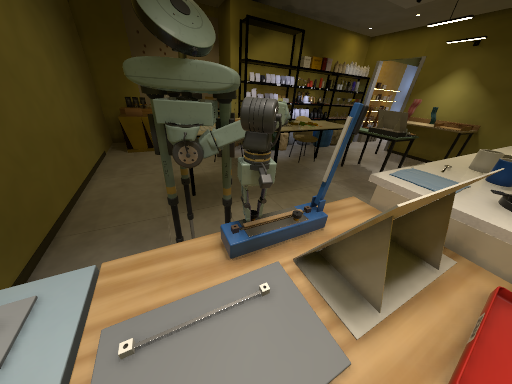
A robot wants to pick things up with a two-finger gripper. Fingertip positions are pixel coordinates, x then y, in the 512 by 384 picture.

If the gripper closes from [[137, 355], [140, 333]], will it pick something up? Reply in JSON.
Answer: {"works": false, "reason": "off_balance"}

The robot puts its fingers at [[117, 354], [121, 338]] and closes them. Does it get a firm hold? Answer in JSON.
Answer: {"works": false, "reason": "finger_hits_object"}

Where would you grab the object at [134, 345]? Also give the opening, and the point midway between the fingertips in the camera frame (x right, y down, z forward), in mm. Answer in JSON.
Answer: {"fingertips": [[204, 307], [208, 324]], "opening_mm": 31, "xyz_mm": [-92, 230, 336]}

